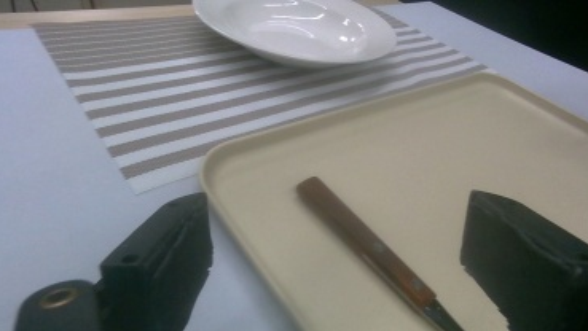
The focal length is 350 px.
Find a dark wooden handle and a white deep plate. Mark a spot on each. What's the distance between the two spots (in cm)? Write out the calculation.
Dark wooden handle: pixel (317, 194), depth ~ 21.4 cm
White deep plate: pixel (311, 34), depth ~ 40.5 cm
Difference across the image ~ 18.7 cm
Depth difference = 40.5 - 21.4 = 19.1 cm
Distance = sqrt(difference across the image**2 + depth difference**2) = sqrt(18.7**2 + 19.1**2) = 26.7 cm
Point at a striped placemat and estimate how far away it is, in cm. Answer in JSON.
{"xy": [177, 91], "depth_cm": 28.2}
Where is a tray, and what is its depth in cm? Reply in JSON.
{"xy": [446, 139], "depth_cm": 30.0}
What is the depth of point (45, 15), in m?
0.35
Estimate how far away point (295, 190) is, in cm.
22.4
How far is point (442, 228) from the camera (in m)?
0.22
